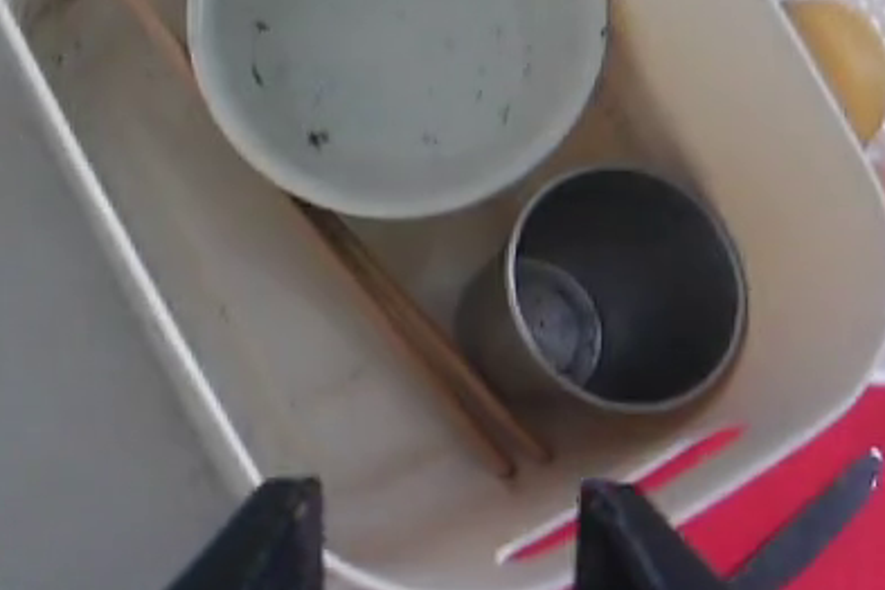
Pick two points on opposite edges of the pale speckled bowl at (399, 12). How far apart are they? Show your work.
Real size: about 12.8 cm
Opposite edges: (188, 18), (606, 18)
Size in the image = 606 - 188 = 418 px
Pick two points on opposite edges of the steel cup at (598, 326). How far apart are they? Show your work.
Real size: about 7.7 cm
Opposite edges: (543, 400), (694, 198)
Size in the image = sqrt((694 - 543)^2 + (400 - 198)^2) = 252 px
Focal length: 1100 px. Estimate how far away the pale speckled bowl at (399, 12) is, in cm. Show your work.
Depth = focal length * real size / size in the image = 1100 * 12.8 / 418 = 33.7 cm
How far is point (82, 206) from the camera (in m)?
0.38
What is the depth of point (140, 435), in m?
0.36
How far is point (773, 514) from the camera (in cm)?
41.1
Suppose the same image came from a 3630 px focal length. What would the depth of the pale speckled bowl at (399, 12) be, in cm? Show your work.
Depth = focal length * real size / size in the image = 3630 * 12.8 / 418 = 111.2 cm
